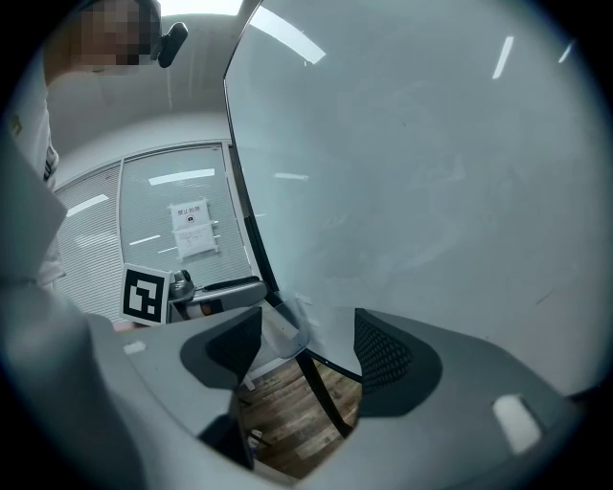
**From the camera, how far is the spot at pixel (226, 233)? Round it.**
Around 116 centimetres.

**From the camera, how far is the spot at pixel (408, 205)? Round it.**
Around 9 centimetres.

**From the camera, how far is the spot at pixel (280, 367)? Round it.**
Around 112 centimetres.

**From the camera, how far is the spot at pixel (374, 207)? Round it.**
Around 11 centimetres.

